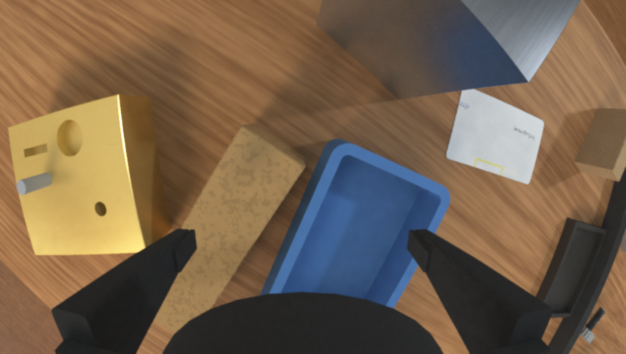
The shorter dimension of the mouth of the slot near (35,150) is 0.2 inches.
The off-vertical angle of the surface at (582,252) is 90°.
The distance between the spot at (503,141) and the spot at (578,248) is 6.1 inches.
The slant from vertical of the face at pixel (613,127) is 0°.
